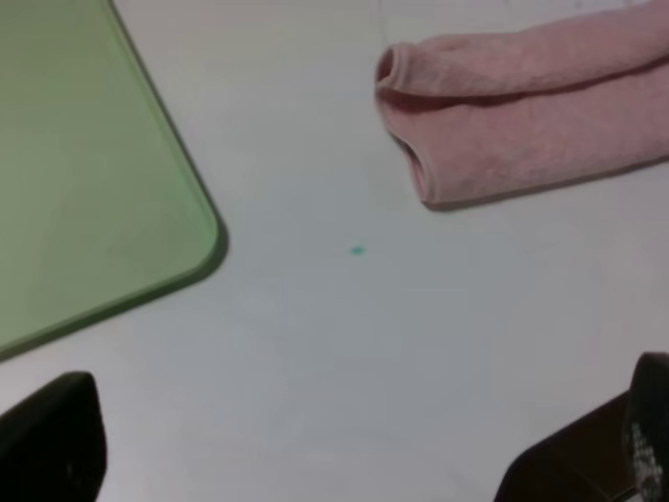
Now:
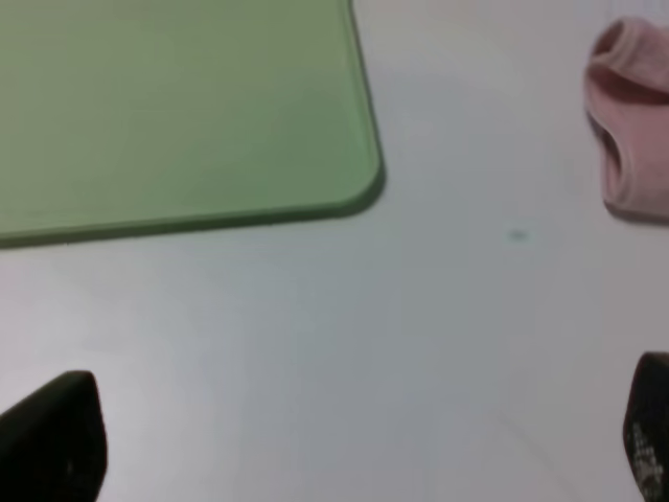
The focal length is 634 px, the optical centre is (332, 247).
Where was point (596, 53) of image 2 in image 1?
[379, 79]
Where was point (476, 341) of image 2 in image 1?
[347, 355]
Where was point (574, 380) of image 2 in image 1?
[436, 362]
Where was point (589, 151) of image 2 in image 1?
[396, 161]
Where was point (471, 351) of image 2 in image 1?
[346, 366]
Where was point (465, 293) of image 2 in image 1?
[327, 316]
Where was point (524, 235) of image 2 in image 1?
[363, 250]
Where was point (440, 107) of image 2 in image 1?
[260, 155]
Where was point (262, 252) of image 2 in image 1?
[131, 336]
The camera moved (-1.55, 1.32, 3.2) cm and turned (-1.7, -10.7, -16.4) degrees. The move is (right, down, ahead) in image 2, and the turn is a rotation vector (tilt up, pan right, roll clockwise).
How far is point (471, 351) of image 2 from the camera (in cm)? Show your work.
Match in image 1: (346, 366)
Lens distortion: small
With the camera's turn undone = (346, 366) rotated by (1.7, 10.7, 16.4) degrees = (432, 365)
Disparity in x = 432 - 471 = -39 px
Pixels from centre = 432 - 332 = 100 px
Depth = (focal length * move right - pixels from centre * move ahead) / disparity = (634 * (-1.55) - 100 * 3.2) / (-39) = (-982.7 - 320) / (-39) = -1302.7 / (-39) = 33.4 cm
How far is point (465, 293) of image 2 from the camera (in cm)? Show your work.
Match in image 1: (327, 316)
Lens distortion: small
With the camera's turn undone = (327, 316) rotated by (1.7, 10.7, 16.4) degrees = (428, 311)
Disparity in x = 428 - 465 = -37 px
Pixels from centre = 428 - 332 = 96 px
Depth = (focal length * move right - pixels from centre * move ahead) / disparity = (634 * (-1.55) - 96 * 3.2) / (-37) = (-982.7 - 307.2) / (-37) = -1289.9 / (-37) = 34.9 cm
